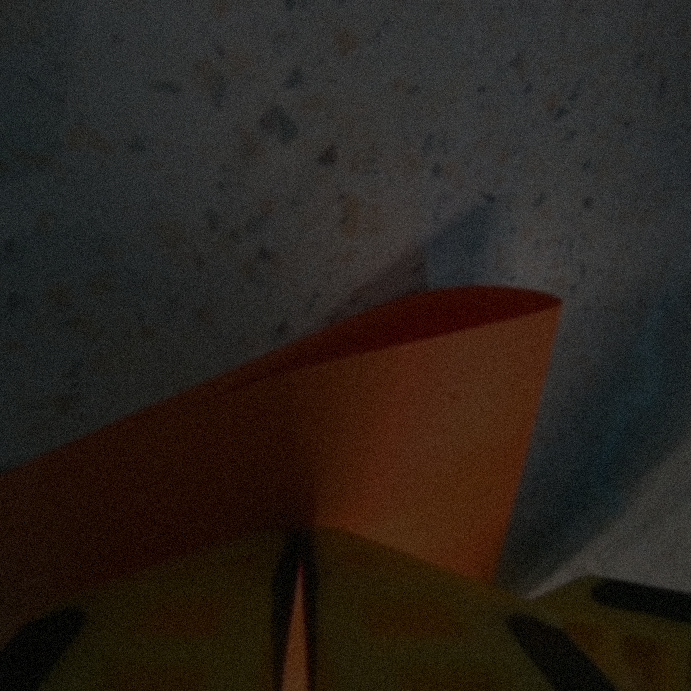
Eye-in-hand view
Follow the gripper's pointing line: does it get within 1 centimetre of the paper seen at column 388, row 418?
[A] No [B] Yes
[A] No
